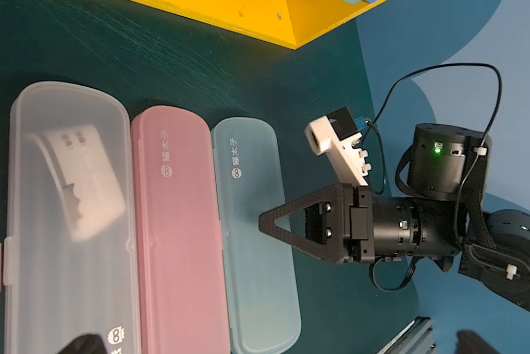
**Question:** The case at (184, 309): how far in front of the fingers, along the direction the hand points (inches)? Use a full sentence.
**Answer:** The approach depth from the fingertips to the case at (184, 309) is about 5.1 in.

**Question:** Is the case at (184, 309) found on the right side of the jaws from the camera's view? Reply YES or NO.
**Answer:** NO

